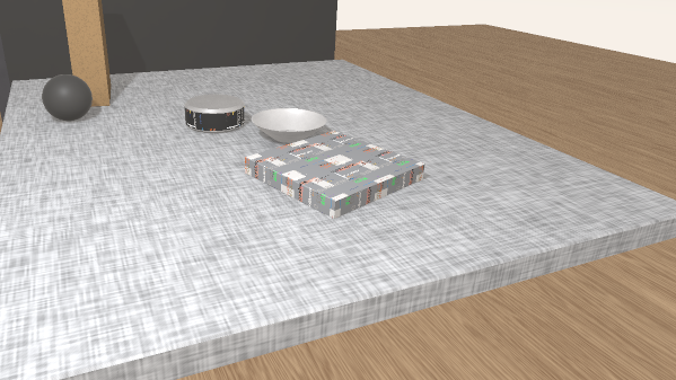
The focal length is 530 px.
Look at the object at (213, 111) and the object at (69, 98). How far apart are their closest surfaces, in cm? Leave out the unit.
13.6

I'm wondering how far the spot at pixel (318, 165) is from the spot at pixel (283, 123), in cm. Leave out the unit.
17.9

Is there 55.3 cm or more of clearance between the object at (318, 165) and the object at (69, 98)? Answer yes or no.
No.

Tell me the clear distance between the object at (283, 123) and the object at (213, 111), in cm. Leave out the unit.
2.4

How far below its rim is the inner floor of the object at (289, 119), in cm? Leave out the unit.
2.3

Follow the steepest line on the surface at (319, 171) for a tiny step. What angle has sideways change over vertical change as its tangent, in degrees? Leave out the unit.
90

